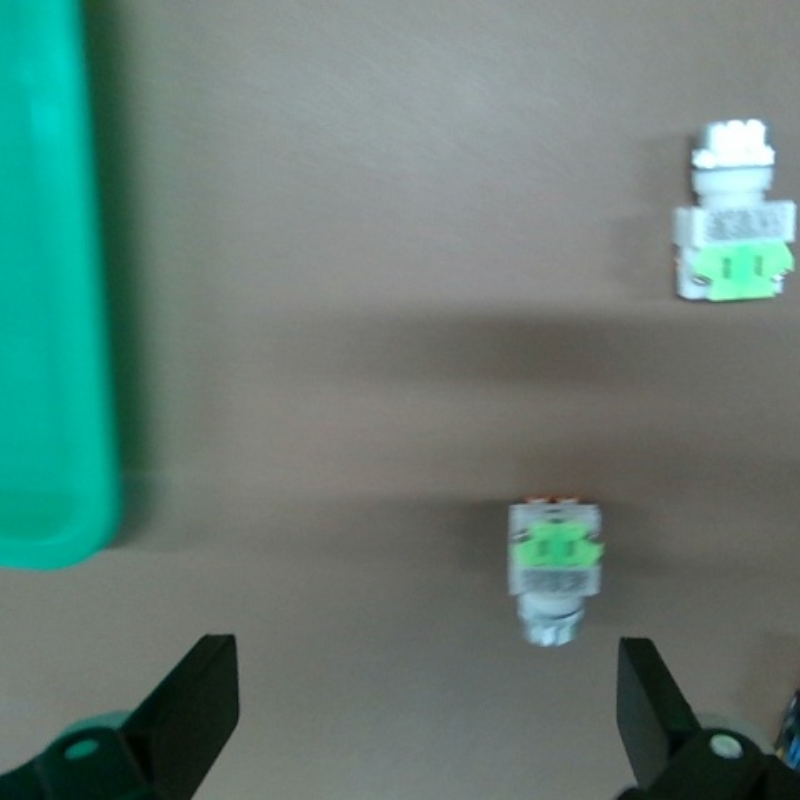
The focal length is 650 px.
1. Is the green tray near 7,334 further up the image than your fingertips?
Yes.
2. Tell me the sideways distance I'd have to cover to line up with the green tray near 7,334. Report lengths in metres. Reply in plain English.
The left-right offset of the green tray near 7,334 with respect to the end effector is 0.19 metres left.
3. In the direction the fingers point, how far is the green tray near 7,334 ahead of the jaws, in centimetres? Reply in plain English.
The forward distance from the fingertips along the gripper's axis to the green tray near 7,334 is 12 centimetres.
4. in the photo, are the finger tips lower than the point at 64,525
Yes.
